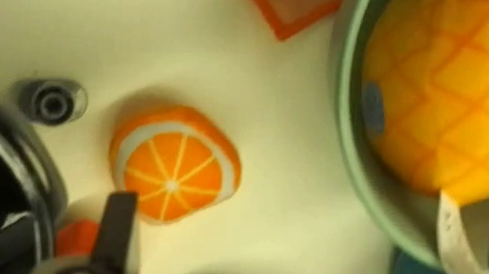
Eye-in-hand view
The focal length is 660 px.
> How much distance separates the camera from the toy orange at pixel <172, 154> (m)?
0.279
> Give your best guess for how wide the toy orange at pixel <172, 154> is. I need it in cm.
5.3
